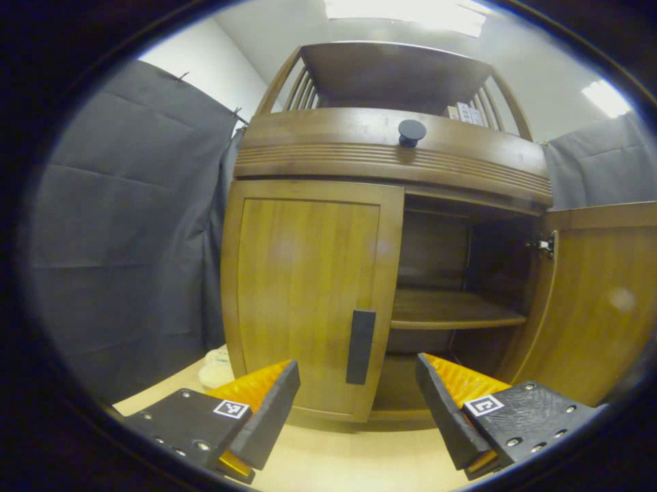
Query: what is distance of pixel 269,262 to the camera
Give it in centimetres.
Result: The distance from the camera to pixel 269,262 is 32.2 centimetres.
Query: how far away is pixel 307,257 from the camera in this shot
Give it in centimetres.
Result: In this image, the depth of pixel 307,257 is roughly 31.3 centimetres.
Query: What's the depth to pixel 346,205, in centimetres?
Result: Along the camera's viewing axis, pixel 346,205 is 30.3 centimetres out.
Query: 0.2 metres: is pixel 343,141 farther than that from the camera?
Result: Yes
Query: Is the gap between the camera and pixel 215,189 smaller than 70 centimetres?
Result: No
